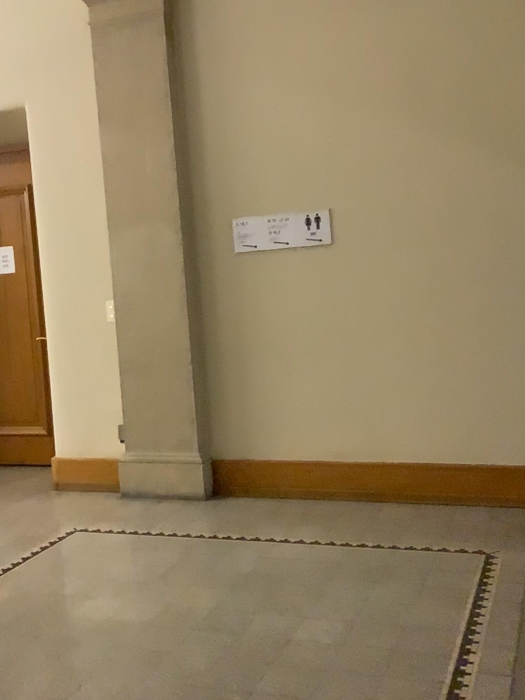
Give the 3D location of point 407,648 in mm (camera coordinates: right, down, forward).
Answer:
(520, 1065, 3027)

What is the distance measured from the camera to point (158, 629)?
332cm

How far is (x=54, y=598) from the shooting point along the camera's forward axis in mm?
3685

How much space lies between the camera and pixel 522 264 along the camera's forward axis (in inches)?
175

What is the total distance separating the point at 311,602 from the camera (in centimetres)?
350

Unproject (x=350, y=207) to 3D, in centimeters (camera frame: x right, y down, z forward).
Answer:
(52, -84, 476)

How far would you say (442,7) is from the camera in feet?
14.5

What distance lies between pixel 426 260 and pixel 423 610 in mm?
2040

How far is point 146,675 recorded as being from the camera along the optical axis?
2.96 meters

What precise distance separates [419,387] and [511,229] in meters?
1.03

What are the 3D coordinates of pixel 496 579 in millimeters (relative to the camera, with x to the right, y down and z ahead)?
(989, 967, 3564)

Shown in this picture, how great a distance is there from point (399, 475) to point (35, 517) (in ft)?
7.13

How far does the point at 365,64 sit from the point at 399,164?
0.62 meters

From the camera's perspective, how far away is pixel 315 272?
4.89m

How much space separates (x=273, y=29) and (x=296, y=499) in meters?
2.82

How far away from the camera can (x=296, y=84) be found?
4778 mm

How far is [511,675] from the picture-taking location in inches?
110
